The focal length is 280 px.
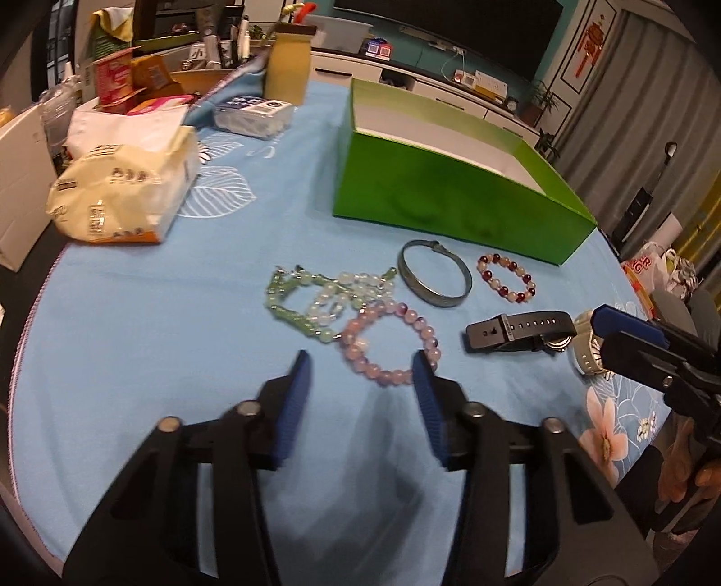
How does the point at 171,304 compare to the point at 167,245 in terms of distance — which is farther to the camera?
the point at 167,245

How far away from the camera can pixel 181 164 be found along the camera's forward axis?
16.0 cm

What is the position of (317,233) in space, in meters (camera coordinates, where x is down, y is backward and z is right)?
(-0.038, -0.198, -0.032)

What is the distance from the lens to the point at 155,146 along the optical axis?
5.43 inches

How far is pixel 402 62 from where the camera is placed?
155.2 cm

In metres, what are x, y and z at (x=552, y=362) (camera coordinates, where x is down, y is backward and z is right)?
(0.063, -0.183, 0.158)

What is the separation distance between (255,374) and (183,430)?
0.217ft

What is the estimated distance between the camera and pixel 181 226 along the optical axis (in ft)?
0.557

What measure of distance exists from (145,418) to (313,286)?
0.127 meters

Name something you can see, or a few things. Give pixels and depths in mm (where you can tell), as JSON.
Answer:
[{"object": "tissue pack", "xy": [126, 190]}, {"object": "yellow jar", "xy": [289, 66], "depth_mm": 300}, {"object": "white watch", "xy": [586, 342], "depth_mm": 177}, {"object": "metal bangle", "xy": [435, 280]}, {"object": "red-and-cream bead bracelet", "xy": [506, 277]}, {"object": "open green box", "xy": [450, 202], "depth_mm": 204}]

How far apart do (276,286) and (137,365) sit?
3.87 inches

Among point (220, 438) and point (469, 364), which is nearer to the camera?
point (220, 438)

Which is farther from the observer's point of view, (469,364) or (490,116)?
(490,116)

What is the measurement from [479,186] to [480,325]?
10.5 cm

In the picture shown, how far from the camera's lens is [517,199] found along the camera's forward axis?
0.647 ft

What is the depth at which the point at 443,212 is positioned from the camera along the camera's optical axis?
0.698 ft

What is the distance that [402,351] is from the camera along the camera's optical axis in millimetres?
159

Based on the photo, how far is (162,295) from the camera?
137mm
